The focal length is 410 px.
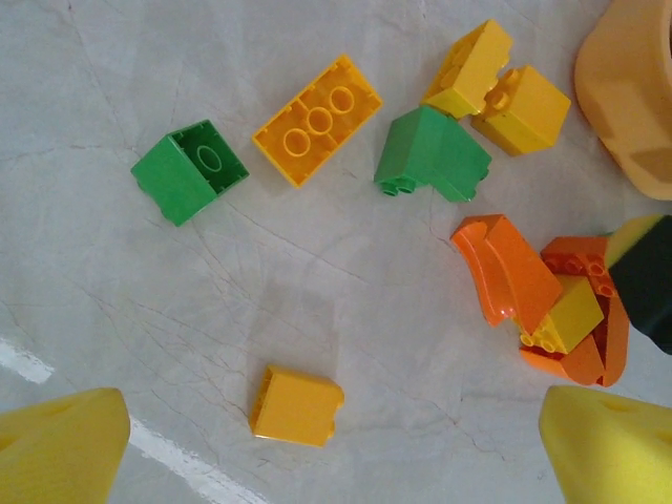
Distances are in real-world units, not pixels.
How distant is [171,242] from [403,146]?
0.406ft

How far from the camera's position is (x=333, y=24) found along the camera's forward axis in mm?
219

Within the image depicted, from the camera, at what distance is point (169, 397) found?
19.4 cm

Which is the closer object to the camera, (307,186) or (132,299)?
(132,299)

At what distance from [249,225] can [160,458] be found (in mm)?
119

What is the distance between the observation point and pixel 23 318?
172 mm

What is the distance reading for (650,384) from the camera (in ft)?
1.06

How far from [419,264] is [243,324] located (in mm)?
107

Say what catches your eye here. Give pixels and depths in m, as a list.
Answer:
- long yellow brick (317, 118): 0.197 m
- green brick (190, 171): 0.166 m
- lone yellow brick (296, 405): 0.201 m

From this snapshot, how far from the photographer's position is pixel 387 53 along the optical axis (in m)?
0.23

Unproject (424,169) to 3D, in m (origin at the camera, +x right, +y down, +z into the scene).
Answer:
(0.047, -0.042, 0.205)

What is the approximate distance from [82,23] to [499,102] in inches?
8.22

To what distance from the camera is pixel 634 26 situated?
0.24 metres

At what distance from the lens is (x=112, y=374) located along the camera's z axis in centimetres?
18.5

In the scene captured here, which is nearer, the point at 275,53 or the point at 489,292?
the point at 275,53

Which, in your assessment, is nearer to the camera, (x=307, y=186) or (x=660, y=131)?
(x=307, y=186)

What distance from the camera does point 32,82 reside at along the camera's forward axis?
17.1 centimetres

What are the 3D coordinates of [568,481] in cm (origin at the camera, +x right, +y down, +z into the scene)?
(4.9, 4.7, 8.4)
